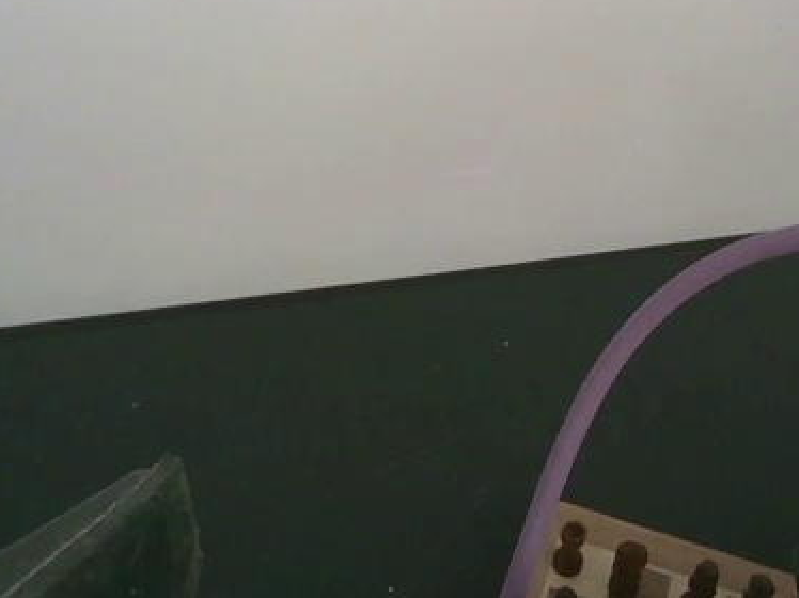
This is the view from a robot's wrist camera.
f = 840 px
Distance from the end of the fingers to the chessboard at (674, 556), please. Tell me briefly.

The fingertips are 41.3 cm from the chessboard.

